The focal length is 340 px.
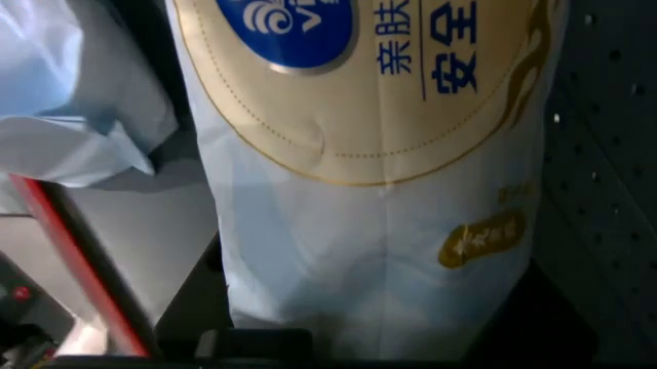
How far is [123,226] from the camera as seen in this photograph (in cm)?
18.3

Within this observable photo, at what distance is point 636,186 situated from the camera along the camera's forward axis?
0.22 metres

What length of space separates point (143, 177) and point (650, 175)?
0.31 m

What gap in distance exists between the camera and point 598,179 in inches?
9.40

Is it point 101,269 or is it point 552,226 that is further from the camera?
point 552,226

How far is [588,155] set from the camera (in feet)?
0.77

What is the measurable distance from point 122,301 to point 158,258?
28mm

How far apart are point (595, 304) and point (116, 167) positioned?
35.5cm

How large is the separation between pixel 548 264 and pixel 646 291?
0.221 feet

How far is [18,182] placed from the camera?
0.590 ft

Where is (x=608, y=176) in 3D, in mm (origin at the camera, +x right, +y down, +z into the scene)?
(198, -6, 231)

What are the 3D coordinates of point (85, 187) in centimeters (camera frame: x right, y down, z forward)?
(-13.2, 0.1, 18.4)

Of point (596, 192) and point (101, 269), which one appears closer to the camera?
point (101, 269)

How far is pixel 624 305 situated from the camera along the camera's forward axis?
0.864 ft

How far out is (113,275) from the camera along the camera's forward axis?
178 mm

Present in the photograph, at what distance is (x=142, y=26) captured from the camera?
0.21 m

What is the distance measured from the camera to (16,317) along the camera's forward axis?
733mm

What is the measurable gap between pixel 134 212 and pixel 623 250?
0.33 m

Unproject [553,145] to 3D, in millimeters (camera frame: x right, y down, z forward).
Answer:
(172, -30, 248)

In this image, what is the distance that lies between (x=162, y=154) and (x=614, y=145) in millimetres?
288

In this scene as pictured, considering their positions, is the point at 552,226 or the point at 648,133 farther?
the point at 552,226
